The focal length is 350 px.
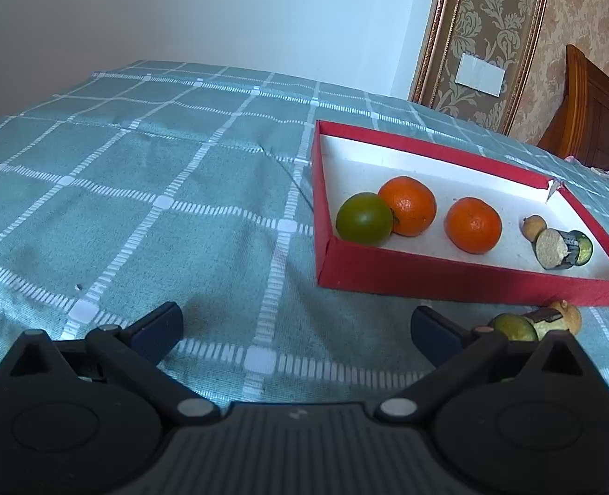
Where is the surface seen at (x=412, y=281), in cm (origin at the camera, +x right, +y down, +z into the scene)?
(5.9, 1.9, 18.4)

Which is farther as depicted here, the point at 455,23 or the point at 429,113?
the point at 455,23

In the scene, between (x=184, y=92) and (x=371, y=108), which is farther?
(x=371, y=108)

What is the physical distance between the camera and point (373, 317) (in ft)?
0.586

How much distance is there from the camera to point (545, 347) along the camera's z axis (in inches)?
3.03

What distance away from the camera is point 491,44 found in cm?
73.2

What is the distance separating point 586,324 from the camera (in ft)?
0.657

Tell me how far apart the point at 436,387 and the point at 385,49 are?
3.049ft

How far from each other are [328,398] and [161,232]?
0.137 metres

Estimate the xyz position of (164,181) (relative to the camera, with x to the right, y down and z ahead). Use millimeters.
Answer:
(-106, -49, 244)

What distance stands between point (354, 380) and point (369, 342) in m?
0.025

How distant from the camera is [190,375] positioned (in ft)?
0.435

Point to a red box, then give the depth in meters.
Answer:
(446, 279), 0.183 meters

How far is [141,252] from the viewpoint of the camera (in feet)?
0.597

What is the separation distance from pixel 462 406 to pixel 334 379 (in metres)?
0.092

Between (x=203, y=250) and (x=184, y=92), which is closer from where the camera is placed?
(x=203, y=250)

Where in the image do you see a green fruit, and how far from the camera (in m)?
(364, 218), 0.204 m

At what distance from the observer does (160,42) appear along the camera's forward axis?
68.0 centimetres

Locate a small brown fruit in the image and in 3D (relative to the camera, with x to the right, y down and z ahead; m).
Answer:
(533, 226), at (0.212, -0.016, 0.269)

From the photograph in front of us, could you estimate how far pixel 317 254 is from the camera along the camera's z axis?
19.7 centimetres
